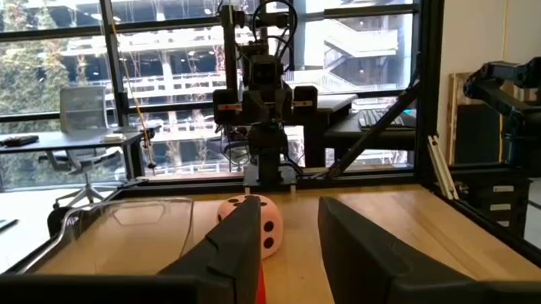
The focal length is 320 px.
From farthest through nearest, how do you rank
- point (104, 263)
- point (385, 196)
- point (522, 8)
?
point (522, 8) → point (385, 196) → point (104, 263)

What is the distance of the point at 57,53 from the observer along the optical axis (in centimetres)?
260.3

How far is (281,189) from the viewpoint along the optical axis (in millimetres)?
725

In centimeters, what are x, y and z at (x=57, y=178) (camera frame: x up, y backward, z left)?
(-24.5, -286.8, 196.2)

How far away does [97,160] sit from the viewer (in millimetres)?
2604

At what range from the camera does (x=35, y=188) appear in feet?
9.527

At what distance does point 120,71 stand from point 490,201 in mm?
2641

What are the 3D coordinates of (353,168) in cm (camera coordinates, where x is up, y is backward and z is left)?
(-4.1, -80.7, -20.3)

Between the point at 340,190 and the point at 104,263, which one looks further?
the point at 340,190

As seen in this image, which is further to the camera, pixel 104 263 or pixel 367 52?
pixel 367 52

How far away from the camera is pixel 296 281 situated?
16.50 inches

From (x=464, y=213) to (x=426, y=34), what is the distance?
14.34 inches

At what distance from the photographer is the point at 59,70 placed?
8.647 feet

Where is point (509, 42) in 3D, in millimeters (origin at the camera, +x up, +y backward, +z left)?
(799, -2423, -1742)

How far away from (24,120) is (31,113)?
9.4cm

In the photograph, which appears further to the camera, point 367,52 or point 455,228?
point 367,52

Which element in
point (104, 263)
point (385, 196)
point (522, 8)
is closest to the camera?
point (104, 263)

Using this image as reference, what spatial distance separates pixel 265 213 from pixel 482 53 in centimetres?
266.7

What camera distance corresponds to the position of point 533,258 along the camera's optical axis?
0.443 m

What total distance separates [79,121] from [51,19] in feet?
2.878

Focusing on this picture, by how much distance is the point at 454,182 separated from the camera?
737mm

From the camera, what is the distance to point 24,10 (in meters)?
2.518

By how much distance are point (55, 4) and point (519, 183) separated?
3158 millimetres
